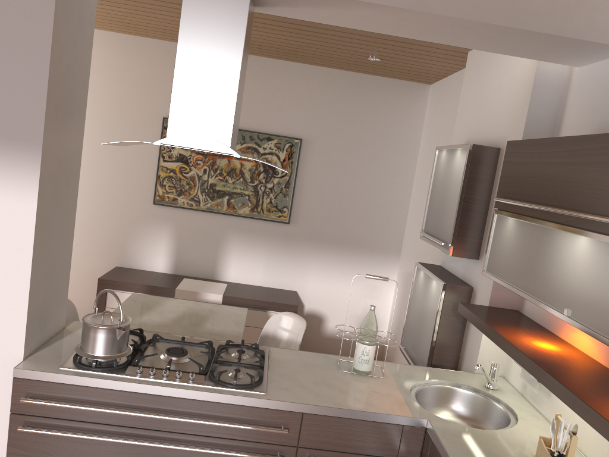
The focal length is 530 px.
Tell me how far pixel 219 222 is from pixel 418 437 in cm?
325

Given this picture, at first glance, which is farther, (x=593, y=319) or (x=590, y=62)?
(x=590, y=62)

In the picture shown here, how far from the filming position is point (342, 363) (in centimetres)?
252

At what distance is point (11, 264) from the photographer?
199cm

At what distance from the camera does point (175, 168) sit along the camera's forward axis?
15.9ft

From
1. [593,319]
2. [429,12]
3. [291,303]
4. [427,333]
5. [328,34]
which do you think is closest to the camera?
[593,319]

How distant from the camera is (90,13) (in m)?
2.21

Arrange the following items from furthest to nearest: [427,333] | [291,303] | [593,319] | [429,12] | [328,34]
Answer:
[291,303]
[328,34]
[427,333]
[429,12]
[593,319]

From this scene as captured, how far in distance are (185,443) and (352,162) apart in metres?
3.36

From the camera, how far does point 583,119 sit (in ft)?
7.53

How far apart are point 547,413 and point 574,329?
0.40m

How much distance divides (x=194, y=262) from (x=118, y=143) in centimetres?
300

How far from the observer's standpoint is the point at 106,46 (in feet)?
15.4

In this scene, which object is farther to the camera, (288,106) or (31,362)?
(288,106)

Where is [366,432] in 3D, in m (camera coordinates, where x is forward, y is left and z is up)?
(2.06, -0.24, -0.80)

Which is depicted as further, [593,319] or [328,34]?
[328,34]

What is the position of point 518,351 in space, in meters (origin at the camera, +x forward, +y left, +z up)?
(1.96, -0.80, -0.46)

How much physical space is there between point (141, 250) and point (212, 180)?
36.9 inches

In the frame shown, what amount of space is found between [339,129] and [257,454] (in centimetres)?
341

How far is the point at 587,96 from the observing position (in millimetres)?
2287

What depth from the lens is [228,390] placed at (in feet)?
6.74

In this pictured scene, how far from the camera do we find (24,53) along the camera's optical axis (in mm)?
1895

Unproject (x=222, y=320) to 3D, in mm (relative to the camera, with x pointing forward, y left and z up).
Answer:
(3349, 523, -583)
